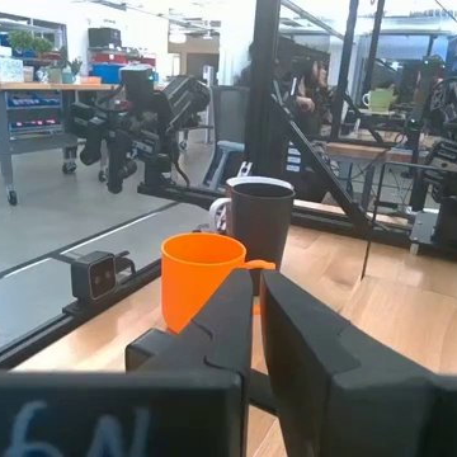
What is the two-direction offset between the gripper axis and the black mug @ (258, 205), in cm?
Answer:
Right: 4.5 cm, down: 9.0 cm.
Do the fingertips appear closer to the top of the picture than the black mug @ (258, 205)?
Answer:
No.
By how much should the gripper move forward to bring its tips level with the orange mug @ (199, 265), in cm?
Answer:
26.4 cm.
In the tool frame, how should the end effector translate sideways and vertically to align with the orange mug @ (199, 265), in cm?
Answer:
Left: 2.1 cm, down: 11.7 cm.
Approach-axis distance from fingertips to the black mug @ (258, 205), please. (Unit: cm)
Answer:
37.1 cm.
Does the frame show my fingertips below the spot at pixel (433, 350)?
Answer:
No.
